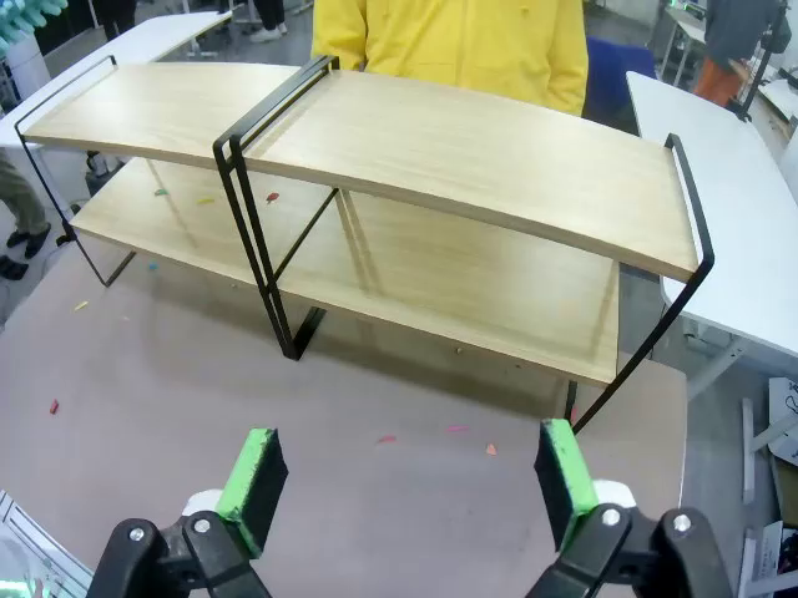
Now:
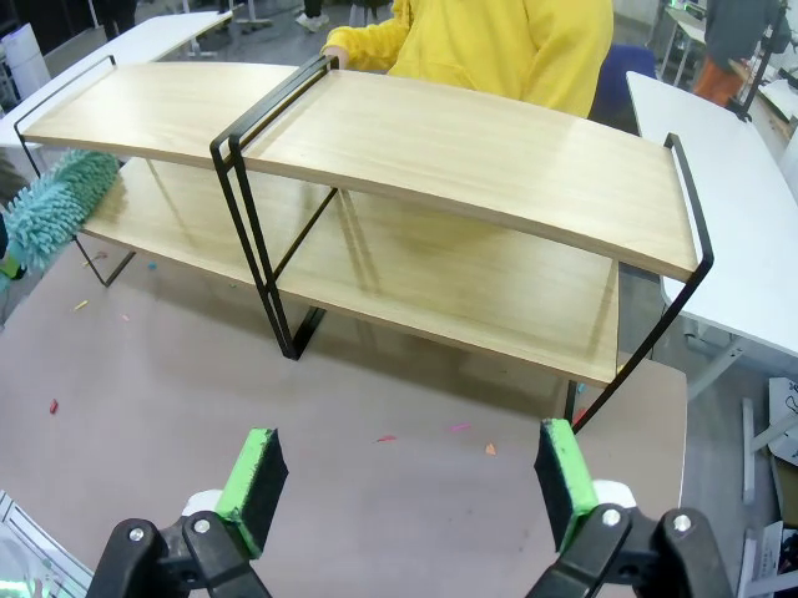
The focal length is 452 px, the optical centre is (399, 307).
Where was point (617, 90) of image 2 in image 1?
[616, 90]
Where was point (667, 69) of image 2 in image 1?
[667, 69]
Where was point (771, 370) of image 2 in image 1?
[771, 370]
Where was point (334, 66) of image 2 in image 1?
[335, 66]
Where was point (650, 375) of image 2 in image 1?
[650, 376]
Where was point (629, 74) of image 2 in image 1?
[628, 74]
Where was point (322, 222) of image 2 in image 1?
[323, 222]
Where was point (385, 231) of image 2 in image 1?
[386, 231]
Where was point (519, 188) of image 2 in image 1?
[519, 189]
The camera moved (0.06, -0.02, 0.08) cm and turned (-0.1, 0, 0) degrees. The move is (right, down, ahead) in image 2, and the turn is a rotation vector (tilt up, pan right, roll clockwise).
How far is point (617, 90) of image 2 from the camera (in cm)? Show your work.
Same point in image 1: (616, 90)
Lens distortion: too large to triangulate
Depth by eye ≈ 148.0 cm
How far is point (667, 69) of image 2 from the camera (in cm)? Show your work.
Same point in image 1: (667, 69)
Lens distortion: too large to triangulate
Depth by eye ≈ 284.8 cm
